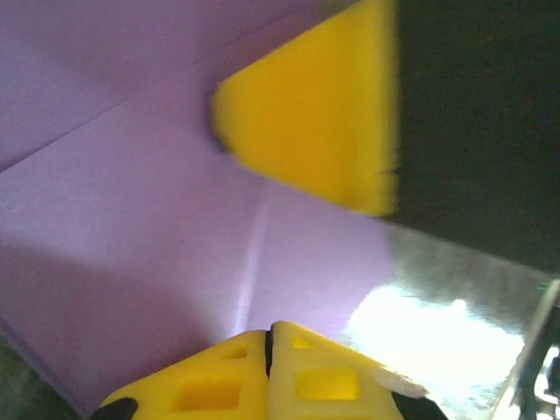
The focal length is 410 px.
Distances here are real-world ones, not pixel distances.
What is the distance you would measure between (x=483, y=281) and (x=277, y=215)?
15.9 cm

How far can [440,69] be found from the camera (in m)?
0.060

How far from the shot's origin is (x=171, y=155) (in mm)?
82

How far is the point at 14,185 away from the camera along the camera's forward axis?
2.52 inches

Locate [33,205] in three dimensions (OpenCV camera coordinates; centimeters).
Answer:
(-4.1, -0.1, 6.6)

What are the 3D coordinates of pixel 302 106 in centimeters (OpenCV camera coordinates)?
(0.4, -1.8, 6.9)

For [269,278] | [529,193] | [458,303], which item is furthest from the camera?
[458,303]

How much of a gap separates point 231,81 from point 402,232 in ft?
0.317

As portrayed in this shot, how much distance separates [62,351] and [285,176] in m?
0.052

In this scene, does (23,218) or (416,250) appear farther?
(416,250)

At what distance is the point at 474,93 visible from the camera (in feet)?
0.199

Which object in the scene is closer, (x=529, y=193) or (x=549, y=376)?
(x=529, y=193)

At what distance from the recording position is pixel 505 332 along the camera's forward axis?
253mm

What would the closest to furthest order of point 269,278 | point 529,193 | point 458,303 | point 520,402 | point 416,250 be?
point 529,193 → point 269,278 → point 416,250 → point 458,303 → point 520,402

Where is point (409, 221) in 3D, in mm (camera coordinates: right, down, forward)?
(21, 2, 66)

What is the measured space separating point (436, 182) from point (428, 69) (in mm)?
17

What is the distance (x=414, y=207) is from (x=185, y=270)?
50mm

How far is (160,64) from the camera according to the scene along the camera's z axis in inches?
3.07

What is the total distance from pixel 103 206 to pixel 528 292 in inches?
11.49

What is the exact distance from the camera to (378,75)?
6.1 cm

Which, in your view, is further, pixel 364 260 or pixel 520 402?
pixel 520 402

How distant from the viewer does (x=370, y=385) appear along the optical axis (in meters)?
0.066

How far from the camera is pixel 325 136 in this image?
67 millimetres
